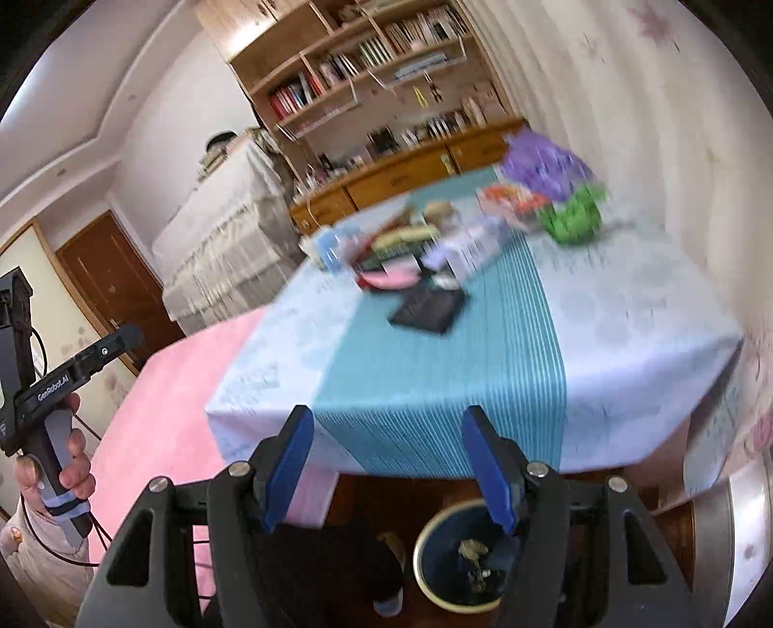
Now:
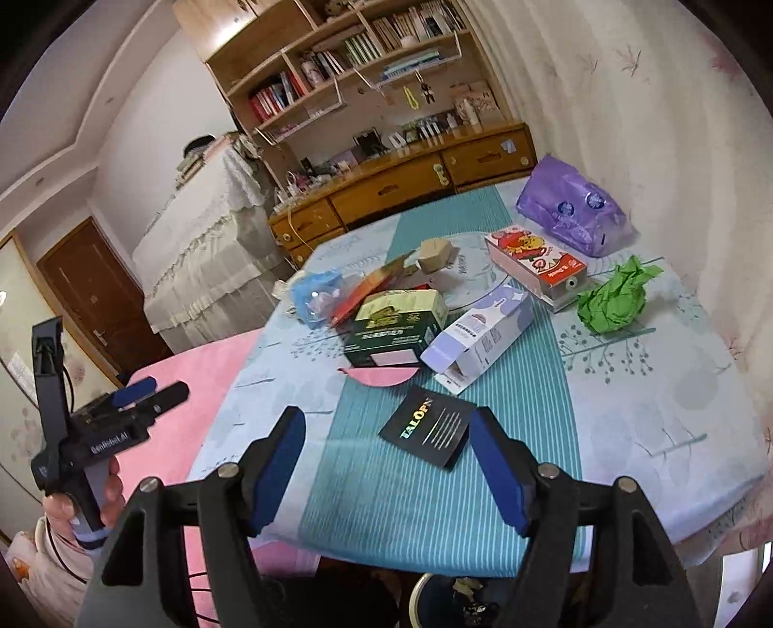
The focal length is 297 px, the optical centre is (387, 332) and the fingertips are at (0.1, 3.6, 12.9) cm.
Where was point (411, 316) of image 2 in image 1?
[416, 243]
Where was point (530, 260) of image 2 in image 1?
[509, 201]
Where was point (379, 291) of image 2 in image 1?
[391, 232]
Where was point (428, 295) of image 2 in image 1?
[430, 230]
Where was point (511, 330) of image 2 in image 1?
[493, 246]
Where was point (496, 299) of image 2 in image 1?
[480, 224]
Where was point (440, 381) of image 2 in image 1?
[437, 281]
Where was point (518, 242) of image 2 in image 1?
[500, 192]
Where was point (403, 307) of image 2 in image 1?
[410, 238]
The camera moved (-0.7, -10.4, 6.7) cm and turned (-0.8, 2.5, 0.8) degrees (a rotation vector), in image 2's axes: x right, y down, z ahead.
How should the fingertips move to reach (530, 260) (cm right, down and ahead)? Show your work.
Match in image 1: (509, 201)
Lens distortion: too large to triangulate
Estimated depth ≈ 27.5 cm
Right of the camera ≈ 14.8 cm
Down from the camera ≈ -7.5 cm
Offset = (right, down, depth) − fingertips = (14.8, -7.5, 27.5) − (0.1, 3.6, 12.9) = (14.7, -11.1, 14.6) cm
Would the fingertips close on that exact spot? no
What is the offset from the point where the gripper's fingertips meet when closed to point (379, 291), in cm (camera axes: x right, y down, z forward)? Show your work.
Match in image 1: (391, 232)
Lens distortion: small
With the camera's turn undone = (391, 232) rotated by (0.8, -2.5, -0.8) degrees = (377, 227)
Parallax in y = 227 − 291 = -64 px
Pixels from centre = 227 − 332 = -105 px
Depth = (focal length × move down − pixels from centre × move ahead) ÷ parallax = (297 × (-10.4) − (-105) × 6.7) ÷ (-64) = (-3088.8 − (-703.5)) ÷ (-64) = -2385.3 ÷ (-64) = 37.3 cm
Right of the camera ≈ -0.9 cm
Down from the camera ≈ -5.3 cm
Offset = (right, down, depth) − fingertips = (-0.9, -5.3, 37.3) − (0.1, 3.6, 12.9) = (-1.0, -8.9, 24.4) cm
Would the fingertips close on that exact spot? no
